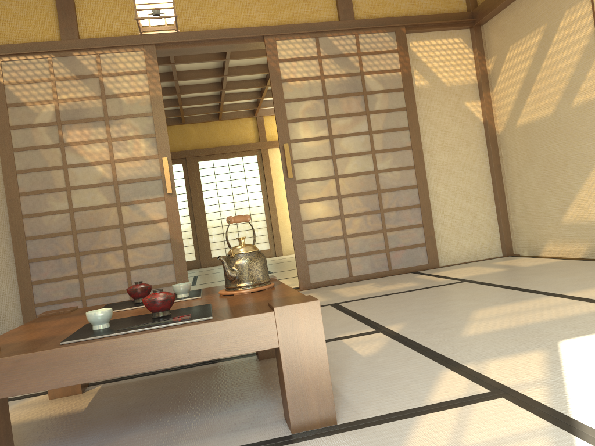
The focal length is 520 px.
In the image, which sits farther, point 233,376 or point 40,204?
point 40,204

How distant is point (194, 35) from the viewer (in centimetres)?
446

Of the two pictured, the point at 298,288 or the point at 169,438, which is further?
the point at 298,288

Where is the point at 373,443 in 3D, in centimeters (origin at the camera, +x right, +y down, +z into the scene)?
(19, 55, 128)

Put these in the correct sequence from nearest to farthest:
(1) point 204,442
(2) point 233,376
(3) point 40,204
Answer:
(1) point 204,442
(2) point 233,376
(3) point 40,204

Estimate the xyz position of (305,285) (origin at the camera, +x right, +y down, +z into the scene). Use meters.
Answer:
(0.07, 0.55, 4.53)

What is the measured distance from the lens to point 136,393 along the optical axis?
79.6 inches

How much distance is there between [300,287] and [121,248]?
5.05ft

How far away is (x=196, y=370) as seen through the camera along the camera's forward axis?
2.24 meters

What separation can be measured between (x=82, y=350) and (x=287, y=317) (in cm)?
54

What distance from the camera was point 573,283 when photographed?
9.94 ft

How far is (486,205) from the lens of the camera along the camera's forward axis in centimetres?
497

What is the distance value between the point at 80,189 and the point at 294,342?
11.1ft

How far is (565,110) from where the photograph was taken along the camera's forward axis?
159 inches

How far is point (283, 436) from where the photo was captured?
1403mm

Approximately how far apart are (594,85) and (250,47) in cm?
280

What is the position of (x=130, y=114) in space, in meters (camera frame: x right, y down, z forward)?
(-1.40, -0.91, 4.32)

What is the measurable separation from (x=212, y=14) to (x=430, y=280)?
117 inches

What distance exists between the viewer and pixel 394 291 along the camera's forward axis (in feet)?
12.0

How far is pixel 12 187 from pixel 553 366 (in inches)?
159

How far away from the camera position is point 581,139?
3912 mm

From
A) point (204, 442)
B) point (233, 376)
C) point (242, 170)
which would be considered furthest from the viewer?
point (242, 170)

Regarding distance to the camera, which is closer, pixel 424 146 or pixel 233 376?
pixel 233 376
